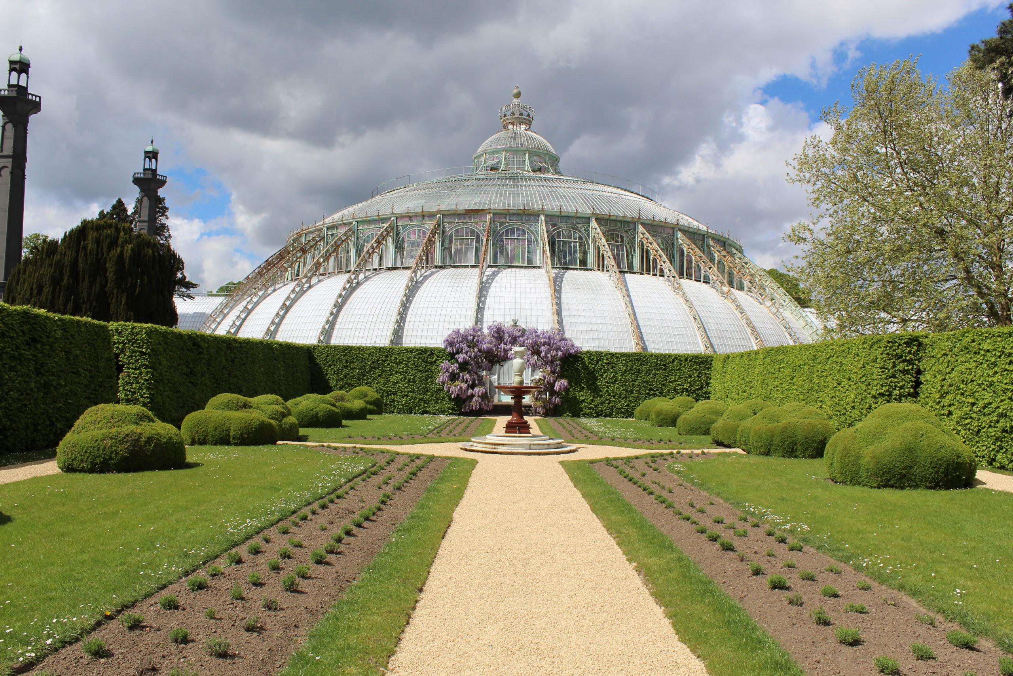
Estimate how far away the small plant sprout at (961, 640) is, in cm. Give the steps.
Edges: (946, 634), (976, 644)
Actual size ≈ 25.2 cm
Apparent size = √((976 − 946)² + (644 − 634)²) = 32 px
Focal length ≈ 660 px
Depth = focal length × actual size / apparent size = 660 × 25.2 / 32 = 519.8 cm
